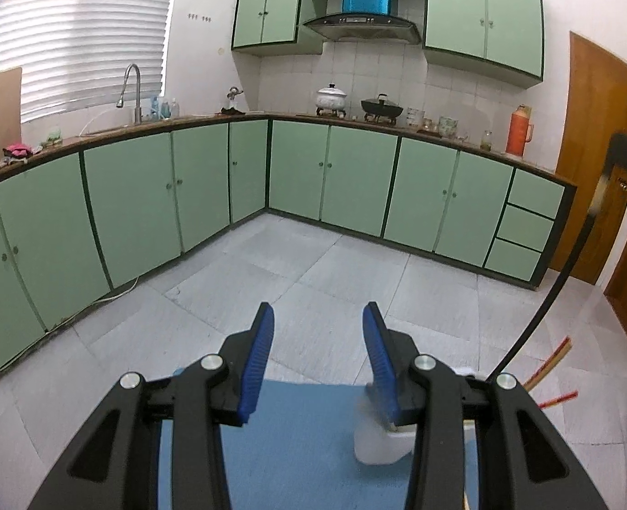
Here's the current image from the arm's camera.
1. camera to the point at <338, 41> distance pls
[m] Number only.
1.85
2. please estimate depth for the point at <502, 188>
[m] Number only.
1.35
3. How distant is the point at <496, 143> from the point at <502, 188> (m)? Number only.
0.61
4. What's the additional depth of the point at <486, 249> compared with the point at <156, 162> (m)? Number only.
0.40
